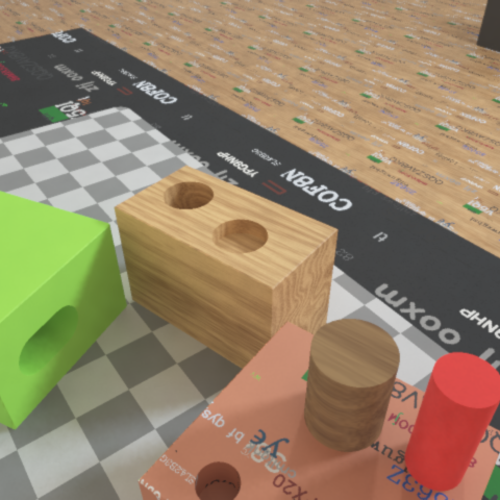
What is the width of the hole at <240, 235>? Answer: 2.4 cm
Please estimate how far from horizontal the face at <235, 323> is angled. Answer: 90°
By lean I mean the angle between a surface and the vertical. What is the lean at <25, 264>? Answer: 90°
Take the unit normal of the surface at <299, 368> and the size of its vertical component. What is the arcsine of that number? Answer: 90°
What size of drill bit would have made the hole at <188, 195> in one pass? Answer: 2.4 cm
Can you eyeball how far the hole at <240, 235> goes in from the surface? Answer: 0.8 cm
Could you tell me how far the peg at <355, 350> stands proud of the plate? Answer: 3.0 cm
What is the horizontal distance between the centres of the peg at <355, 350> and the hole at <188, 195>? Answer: 13.1 cm
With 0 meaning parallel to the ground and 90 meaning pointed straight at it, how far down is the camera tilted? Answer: 39°
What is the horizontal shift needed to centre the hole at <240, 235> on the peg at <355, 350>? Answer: 9.2 cm
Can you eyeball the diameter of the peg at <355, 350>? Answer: 2.4 cm
